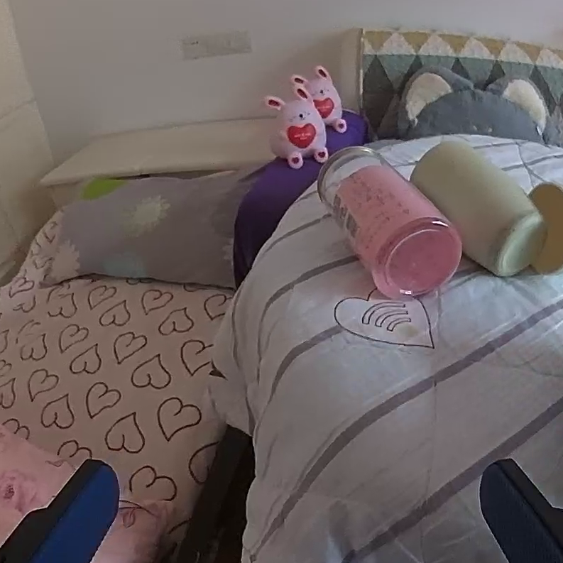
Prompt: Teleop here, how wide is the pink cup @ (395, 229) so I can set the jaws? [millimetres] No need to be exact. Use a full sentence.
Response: Side to side, the width of the pink cup @ (395, 229) is about 64 mm.

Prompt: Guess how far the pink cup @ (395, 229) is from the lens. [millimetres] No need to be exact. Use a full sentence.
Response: The photo places the pink cup @ (395, 229) at a depth of 265 mm.

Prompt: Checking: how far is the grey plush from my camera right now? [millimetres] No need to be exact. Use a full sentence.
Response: The photo places the grey plush at a depth of 875 mm.

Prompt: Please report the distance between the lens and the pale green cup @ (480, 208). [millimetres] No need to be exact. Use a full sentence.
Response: Looking through the camera, the pale green cup @ (480, 208) is about 290 mm away.

